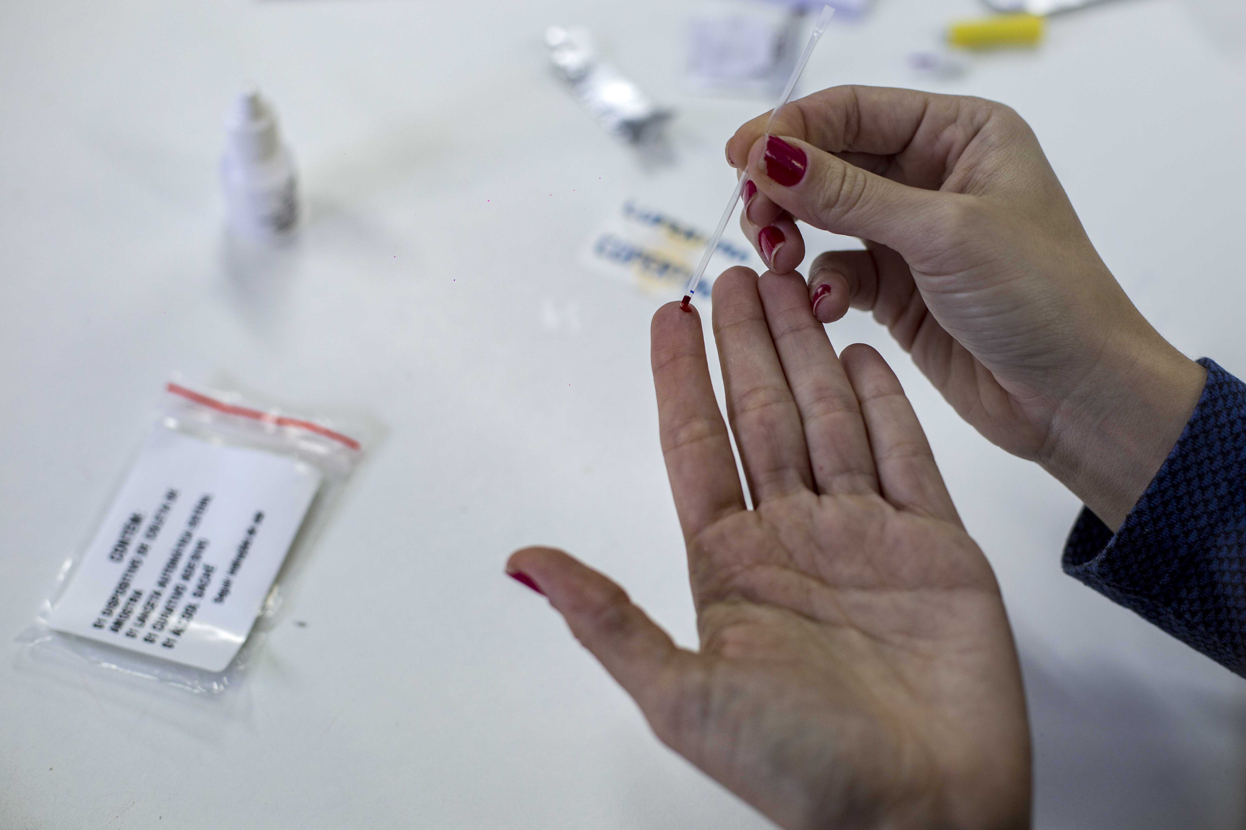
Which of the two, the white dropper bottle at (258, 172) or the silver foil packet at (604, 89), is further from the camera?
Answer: the silver foil packet
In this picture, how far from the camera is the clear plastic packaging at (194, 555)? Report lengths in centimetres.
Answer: 36.2 cm
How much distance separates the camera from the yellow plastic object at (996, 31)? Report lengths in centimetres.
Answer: 50.3 cm
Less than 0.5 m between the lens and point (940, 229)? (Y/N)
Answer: Y
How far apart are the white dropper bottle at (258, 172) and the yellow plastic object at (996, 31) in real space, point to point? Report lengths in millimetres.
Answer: 339 mm
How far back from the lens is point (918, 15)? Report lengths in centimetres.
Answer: 51.3 cm
